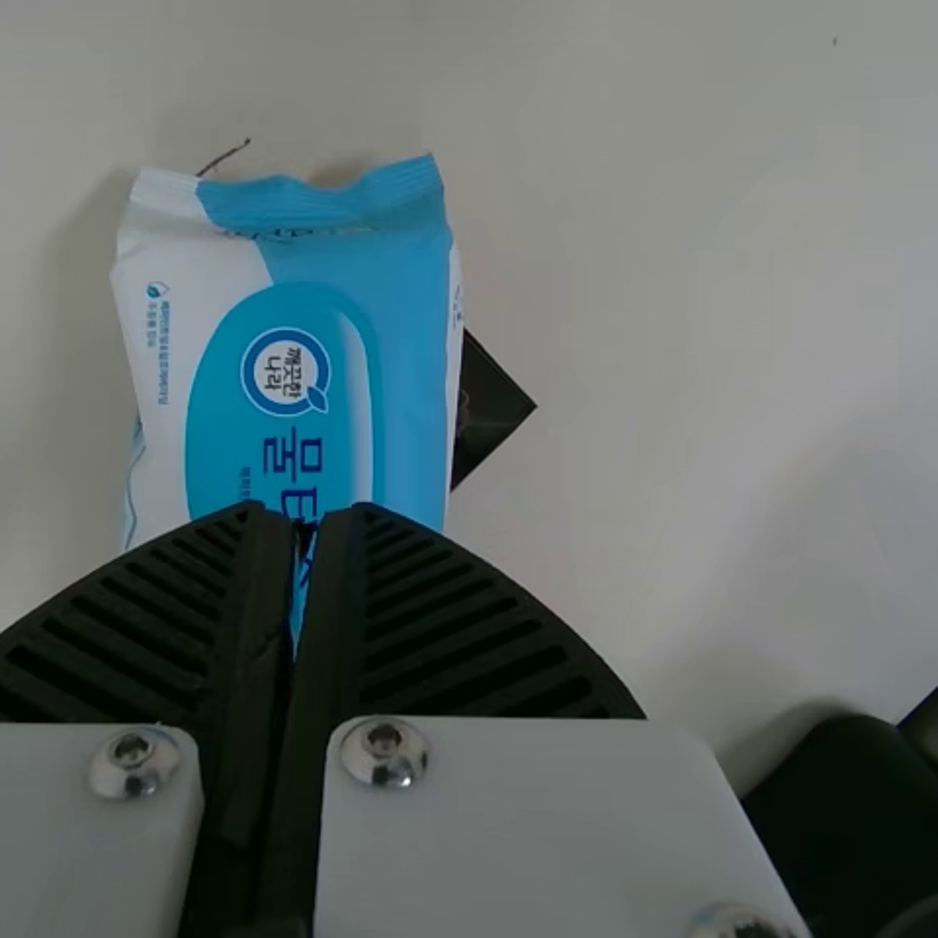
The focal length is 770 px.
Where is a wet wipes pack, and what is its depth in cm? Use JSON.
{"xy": [292, 311], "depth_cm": 16.7}
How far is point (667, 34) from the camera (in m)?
0.216
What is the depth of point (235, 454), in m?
0.168
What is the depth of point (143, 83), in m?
0.207
